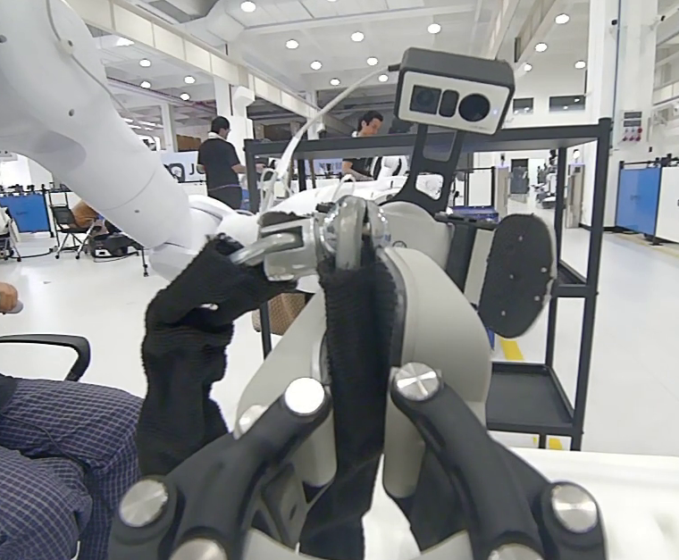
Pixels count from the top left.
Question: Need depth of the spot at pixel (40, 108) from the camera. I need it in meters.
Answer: 0.4

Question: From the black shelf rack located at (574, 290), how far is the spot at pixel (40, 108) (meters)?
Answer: 0.9

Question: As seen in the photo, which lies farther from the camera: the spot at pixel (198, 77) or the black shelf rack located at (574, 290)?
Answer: spot at pixel (198, 77)

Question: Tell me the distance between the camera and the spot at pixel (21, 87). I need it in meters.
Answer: 0.3

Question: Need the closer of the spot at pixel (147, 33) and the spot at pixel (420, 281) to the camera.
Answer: spot at pixel (420, 281)

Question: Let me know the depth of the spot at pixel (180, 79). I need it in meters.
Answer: 6.5

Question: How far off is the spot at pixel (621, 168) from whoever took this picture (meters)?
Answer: 4.9

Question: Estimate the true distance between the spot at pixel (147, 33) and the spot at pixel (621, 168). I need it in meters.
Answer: 6.4

